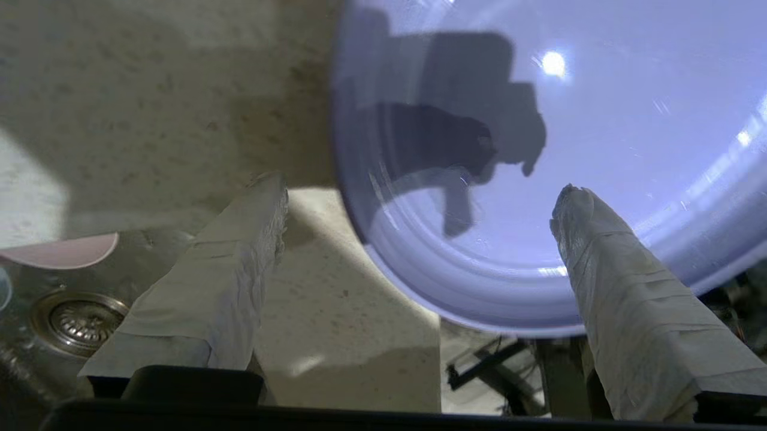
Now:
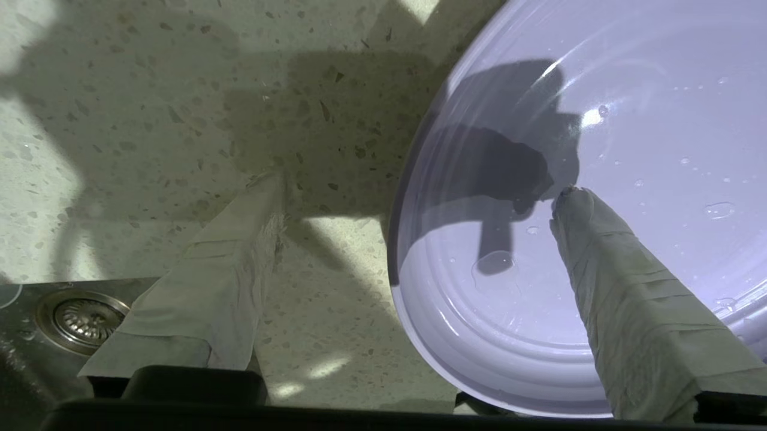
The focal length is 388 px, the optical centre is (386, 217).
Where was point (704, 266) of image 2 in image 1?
[663, 168]
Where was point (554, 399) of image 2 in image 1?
[531, 319]
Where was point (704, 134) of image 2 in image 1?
[645, 24]
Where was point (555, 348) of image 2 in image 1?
[528, 270]
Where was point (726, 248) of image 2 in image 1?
[683, 147]
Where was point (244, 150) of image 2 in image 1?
[185, 82]
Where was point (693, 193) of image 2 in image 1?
[643, 90]
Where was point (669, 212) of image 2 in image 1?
[621, 113]
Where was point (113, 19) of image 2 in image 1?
out of view
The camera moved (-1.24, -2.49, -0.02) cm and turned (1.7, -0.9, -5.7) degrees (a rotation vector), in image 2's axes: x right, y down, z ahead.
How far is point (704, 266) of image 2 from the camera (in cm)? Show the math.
Same point in image 1: (663, 168)
Lens distortion: small
With the camera's turn undone = (663, 168) rotated by (-1.7, 0.9, 5.7) degrees = (675, 207)
Shift in y = 207 - 266 = -59 px
Pixels from centre = 207 - 217 = -10 px
Depth = (focal length · move down - pixels from centre · move ahead) / shift = (388 · (-2.49) - (-10) · (-0.02)) / (-59) = (-966.12 - 0.2) / (-59) = -966.32 / (-59) = 16.4 cm
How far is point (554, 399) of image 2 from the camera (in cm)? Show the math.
Same point in image 1: (531, 319)
Lens distortion: small
With the camera's turn undone = (531, 319) rotated by (-1.7, 0.9, 5.7) degrees = (528, 346)
Shift in y = 346 - 399 = -53 px
Pixels from centre = 346 - 217 = 129 px
Depth = (focal length · move down - pixels from centre · move ahead) / shift = (388 · (-2.49) - 129 · (-0.02)) / (-53) = (-966.12 - (-2.58)) / (-53) = -963.54 / (-53) = 18.2 cm
